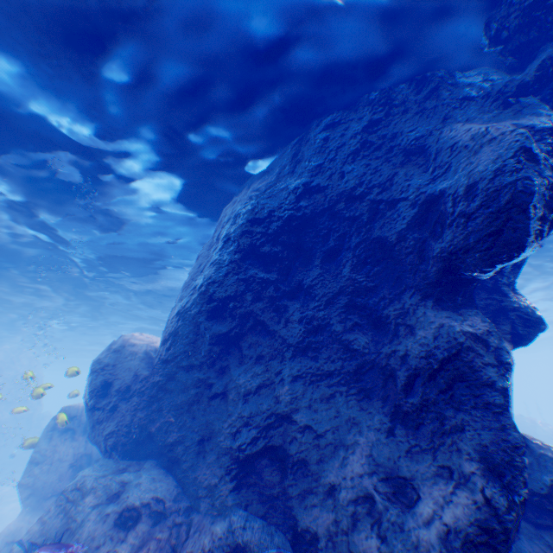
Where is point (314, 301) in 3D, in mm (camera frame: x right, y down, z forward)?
(903, 612, 6641)

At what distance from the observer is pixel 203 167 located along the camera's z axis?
837 cm

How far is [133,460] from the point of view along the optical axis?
7.75 metres

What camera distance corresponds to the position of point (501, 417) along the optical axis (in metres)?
4.05

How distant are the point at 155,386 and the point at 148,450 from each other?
1.81 m

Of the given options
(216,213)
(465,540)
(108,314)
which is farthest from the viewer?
(108,314)

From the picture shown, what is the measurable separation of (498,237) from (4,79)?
10.1m

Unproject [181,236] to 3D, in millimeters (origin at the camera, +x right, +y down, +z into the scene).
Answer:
(-4082, -1718, 11820)

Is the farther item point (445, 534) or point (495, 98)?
point (495, 98)

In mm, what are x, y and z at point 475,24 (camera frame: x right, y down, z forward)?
(3855, -4875, 5352)

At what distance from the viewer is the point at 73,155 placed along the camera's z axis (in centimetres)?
782

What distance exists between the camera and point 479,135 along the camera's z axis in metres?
4.85

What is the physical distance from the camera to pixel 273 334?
261 inches

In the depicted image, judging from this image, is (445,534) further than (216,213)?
No

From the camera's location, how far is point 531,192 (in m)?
4.01

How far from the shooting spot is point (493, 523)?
3406 mm

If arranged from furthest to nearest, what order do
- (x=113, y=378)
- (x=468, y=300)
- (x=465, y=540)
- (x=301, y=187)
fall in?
(x=113, y=378) > (x=301, y=187) > (x=468, y=300) > (x=465, y=540)

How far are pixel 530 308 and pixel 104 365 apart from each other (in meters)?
11.6

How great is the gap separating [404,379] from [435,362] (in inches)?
25.1

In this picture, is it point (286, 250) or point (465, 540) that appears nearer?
point (465, 540)

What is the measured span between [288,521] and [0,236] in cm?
1447

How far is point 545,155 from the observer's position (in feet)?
15.2

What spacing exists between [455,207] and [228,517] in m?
7.07
